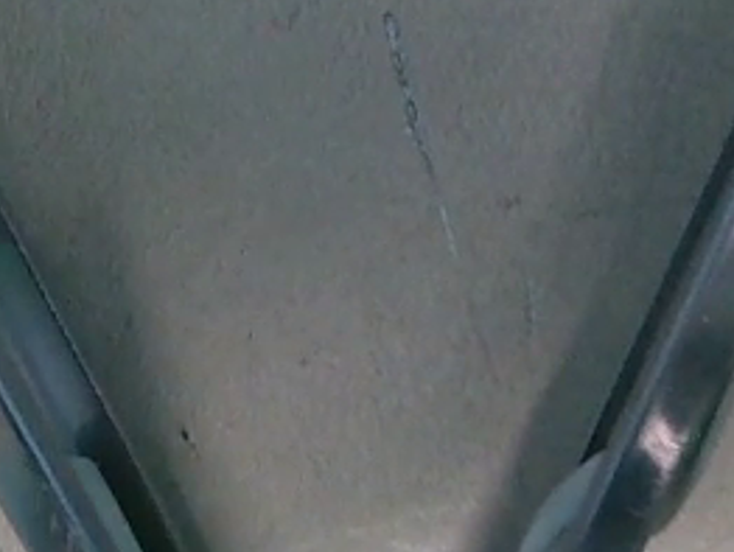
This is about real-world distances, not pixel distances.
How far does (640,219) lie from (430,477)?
1.50 inches

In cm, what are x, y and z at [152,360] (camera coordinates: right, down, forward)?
(-2.4, 0.9, 12.6)

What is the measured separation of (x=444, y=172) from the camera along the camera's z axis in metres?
0.122

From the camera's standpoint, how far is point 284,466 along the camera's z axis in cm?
12.7

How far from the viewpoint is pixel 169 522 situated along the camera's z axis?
12.8 centimetres

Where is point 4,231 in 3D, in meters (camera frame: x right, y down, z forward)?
(-0.039, -0.005, 0.123)

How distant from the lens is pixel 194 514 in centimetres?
12.8

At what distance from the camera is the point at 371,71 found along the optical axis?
12.1 cm

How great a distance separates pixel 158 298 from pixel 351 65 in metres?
0.034

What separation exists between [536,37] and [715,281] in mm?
34

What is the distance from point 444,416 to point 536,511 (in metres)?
0.016

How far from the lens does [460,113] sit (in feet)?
0.397

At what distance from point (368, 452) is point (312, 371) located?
0.038ft

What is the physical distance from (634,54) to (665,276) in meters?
0.025

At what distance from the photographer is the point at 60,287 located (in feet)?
0.410

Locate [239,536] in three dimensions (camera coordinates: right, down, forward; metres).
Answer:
(-0.014, 0.030, 0.129)

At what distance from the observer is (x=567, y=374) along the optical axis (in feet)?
0.410

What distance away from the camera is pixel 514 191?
4.81 inches
